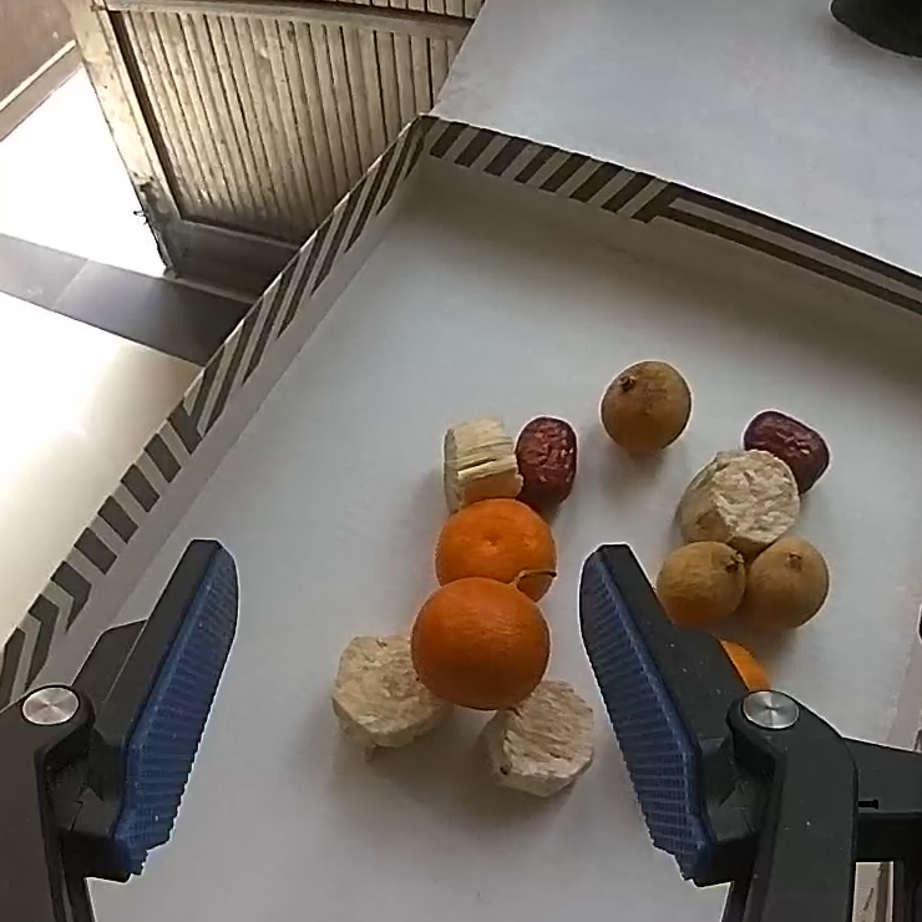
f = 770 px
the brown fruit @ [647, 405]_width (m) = 0.027
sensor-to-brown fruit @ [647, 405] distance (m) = 0.210
